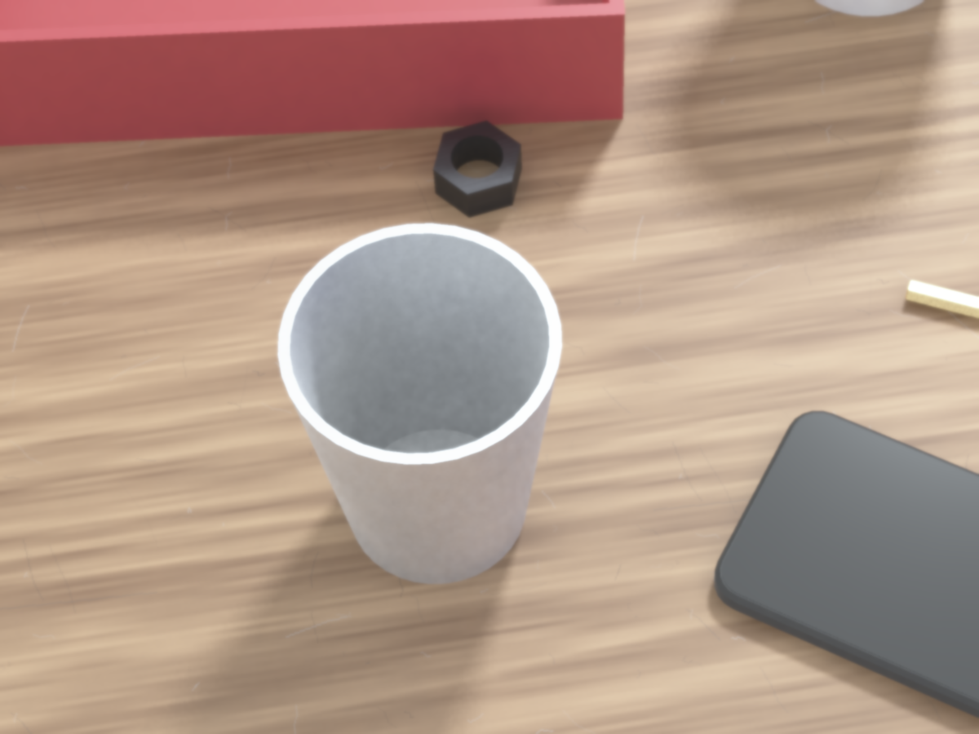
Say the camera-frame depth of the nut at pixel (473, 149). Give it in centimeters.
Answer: About 81.9 cm
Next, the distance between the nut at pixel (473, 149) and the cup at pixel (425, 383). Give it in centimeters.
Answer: About 10.3 cm
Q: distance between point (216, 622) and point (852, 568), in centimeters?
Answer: About 18.6 cm
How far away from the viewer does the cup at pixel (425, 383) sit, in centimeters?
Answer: About 75.0 cm
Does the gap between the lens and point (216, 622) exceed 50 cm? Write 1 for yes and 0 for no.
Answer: 1
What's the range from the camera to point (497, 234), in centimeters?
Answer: About 80.9 cm
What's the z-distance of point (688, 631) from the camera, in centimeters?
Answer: About 73.4 cm
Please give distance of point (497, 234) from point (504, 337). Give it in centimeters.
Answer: About 9.6 cm
